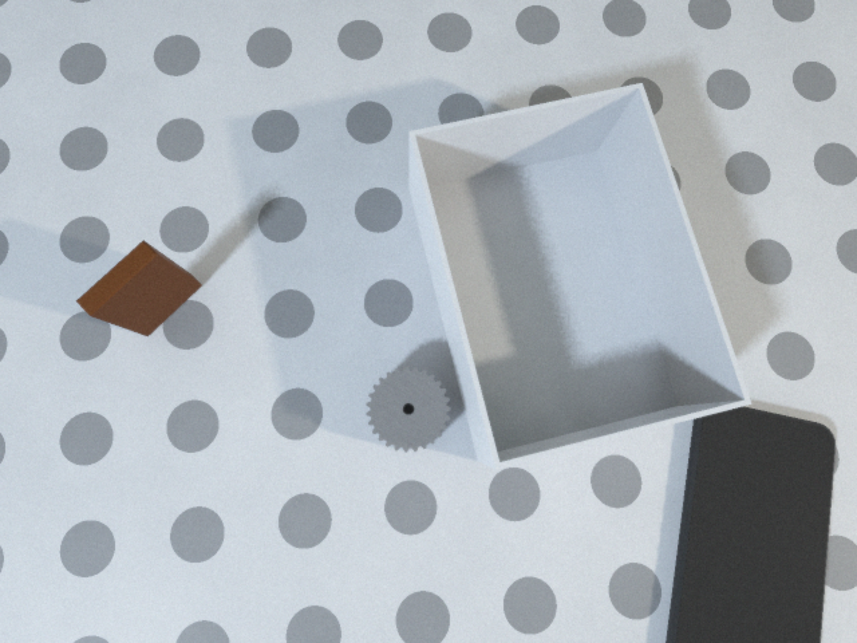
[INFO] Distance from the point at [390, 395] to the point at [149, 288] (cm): 12.8
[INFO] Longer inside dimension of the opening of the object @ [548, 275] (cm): 15.4
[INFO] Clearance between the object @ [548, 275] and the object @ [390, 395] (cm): 0.8
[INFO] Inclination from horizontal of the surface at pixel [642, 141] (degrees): 90
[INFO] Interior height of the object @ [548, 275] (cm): 6.3
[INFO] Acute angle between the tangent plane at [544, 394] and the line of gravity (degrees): 90
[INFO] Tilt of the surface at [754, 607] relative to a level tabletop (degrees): 0
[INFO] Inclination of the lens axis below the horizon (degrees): 79
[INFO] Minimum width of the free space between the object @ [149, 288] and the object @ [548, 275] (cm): 12.5
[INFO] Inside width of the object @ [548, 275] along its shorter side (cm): 11.1
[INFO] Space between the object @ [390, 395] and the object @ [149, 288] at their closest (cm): 11.3
